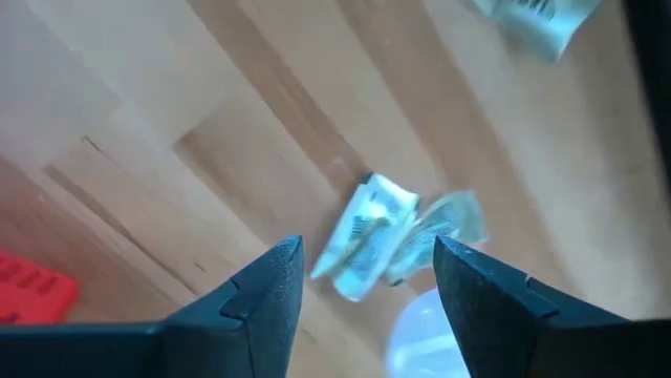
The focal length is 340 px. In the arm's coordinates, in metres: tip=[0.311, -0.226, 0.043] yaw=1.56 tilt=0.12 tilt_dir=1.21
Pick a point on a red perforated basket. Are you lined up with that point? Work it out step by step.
Red perforated basket: pixel (38, 292)
Where the gripper would land: (354, 190)
Error right in the picture ~ -0.134 m
Error up in the picture ~ -0.034 m
Picture right, in the arm's axes = (cos(yaw), sin(yaw)) = (cos(1.56), sin(1.56)) = (0.011, 1.000)
Picture up, in the arm's axes = (-sin(yaw), cos(yaw)) = (-1.000, 0.011)
Move = error right * picture right + error up * picture up = -0.134 * (0.011, 1.000) + (-0.034) * (-1.000, 0.011) = (0.033, -0.134) m
Goal = tip + move = (0.311, -0.226) + (0.033, -0.134) = (0.344, -0.360) m
Distance to move = sqrt(0.033**2 + (-0.134)**2) = 0.138 m
Lined up (within 0.02 m)? 0.138 >= 0.02, so no
